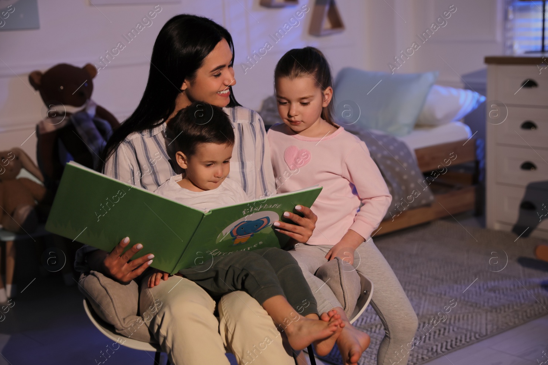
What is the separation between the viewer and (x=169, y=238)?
1.16m

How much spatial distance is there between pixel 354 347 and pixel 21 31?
2.30m

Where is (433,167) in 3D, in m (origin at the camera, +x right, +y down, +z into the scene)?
(0.88, -0.08, 3.19)

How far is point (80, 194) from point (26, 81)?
1824 millimetres

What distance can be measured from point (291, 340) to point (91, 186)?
0.50 metres

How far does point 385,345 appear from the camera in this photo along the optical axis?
1389 millimetres

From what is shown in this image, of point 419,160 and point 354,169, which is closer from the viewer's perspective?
point 354,169

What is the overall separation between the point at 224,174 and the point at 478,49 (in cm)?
275

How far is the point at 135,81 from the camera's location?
10.0 feet

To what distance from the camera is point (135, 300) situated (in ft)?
4.18

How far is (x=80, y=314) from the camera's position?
92.2 inches

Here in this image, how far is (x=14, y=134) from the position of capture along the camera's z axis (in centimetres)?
272

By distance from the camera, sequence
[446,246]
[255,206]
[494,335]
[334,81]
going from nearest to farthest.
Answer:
1. [255,206]
2. [494,335]
3. [446,246]
4. [334,81]

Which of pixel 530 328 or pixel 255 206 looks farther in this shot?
pixel 530 328

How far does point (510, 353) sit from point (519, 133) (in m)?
1.40

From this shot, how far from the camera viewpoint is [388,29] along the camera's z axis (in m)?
3.88

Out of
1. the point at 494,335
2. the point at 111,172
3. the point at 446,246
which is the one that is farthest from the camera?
the point at 446,246

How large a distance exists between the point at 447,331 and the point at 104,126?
1.73 metres

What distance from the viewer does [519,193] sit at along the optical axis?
296 centimetres

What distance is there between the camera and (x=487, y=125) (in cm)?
302

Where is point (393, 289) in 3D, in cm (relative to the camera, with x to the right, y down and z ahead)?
(28, 25, 136)

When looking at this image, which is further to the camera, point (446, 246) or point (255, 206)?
point (446, 246)

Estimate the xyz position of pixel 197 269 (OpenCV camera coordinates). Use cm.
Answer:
(-17, 19, 125)
